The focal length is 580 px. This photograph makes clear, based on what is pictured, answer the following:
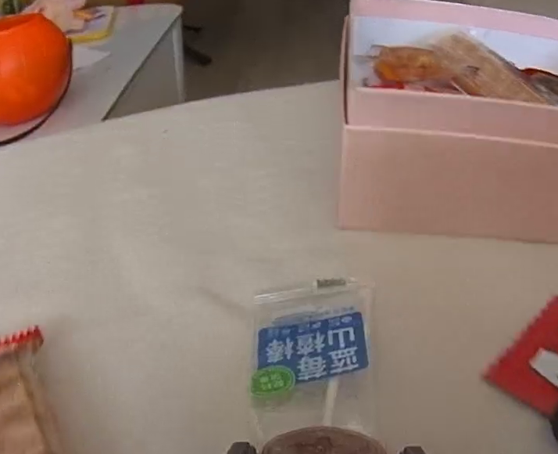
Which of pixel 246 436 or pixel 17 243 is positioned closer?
pixel 246 436

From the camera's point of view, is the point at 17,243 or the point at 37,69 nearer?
the point at 17,243

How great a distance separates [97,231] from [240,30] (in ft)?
7.559

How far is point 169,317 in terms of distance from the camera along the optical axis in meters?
0.212

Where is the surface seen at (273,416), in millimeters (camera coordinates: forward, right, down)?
(168, -2, 56)

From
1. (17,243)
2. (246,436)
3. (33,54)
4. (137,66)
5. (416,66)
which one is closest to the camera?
(246,436)

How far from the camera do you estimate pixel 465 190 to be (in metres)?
0.240

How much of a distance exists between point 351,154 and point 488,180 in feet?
0.194

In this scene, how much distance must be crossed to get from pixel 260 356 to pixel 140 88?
73.4cm

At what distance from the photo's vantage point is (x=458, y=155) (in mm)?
231

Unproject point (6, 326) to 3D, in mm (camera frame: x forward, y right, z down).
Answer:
(209, -107, 35)

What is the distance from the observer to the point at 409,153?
9.19 inches

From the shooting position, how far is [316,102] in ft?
1.240

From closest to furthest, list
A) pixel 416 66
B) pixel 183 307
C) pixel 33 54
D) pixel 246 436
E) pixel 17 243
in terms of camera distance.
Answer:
pixel 246 436
pixel 183 307
pixel 17 243
pixel 416 66
pixel 33 54

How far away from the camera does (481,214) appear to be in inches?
9.63

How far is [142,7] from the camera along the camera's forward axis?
3.863 ft

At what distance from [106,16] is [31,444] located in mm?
1098

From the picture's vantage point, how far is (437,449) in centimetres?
16.1

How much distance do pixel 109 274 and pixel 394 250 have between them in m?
0.119

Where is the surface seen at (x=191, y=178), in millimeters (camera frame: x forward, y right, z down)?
(298, -45, -26)

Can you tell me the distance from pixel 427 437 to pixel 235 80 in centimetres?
180.6

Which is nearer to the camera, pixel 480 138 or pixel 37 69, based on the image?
pixel 480 138

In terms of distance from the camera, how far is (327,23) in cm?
251.4
